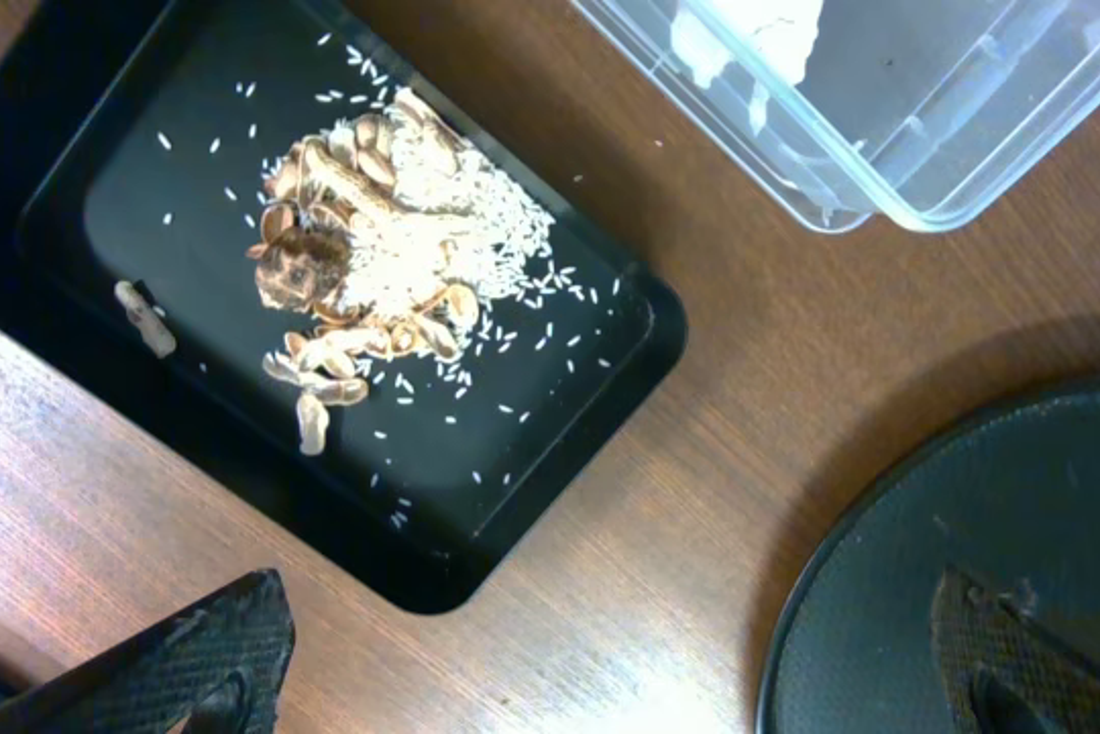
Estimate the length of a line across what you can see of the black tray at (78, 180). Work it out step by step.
True size ≈ 19.0 cm
Edges: (174, 447), (428, 84)
Apparent size = sqrt((428 - 174)^2 + (447 - 84)^2) = 443 px
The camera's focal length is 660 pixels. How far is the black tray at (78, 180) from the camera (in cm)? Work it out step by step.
Depth = focal length * true size / apparent size = 660 * 19.0 / 443 = 28.3 cm
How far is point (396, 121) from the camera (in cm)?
28.8
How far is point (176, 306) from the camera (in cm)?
30.2
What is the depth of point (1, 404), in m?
0.308
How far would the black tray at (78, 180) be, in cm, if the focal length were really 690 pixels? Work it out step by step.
Depth = focal length * true size / apparent size = 690 * 19.0 / 443 = 29.6 cm
